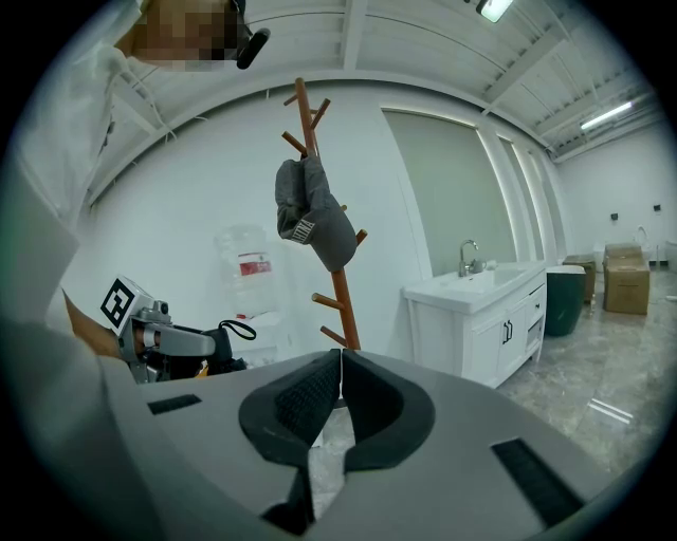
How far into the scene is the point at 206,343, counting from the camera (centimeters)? 16.4 cm.
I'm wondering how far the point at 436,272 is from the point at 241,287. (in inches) 49.8 in.
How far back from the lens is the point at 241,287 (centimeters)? 70.9 cm.
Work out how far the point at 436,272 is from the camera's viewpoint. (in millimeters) 1090 mm.
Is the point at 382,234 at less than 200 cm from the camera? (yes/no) Yes.
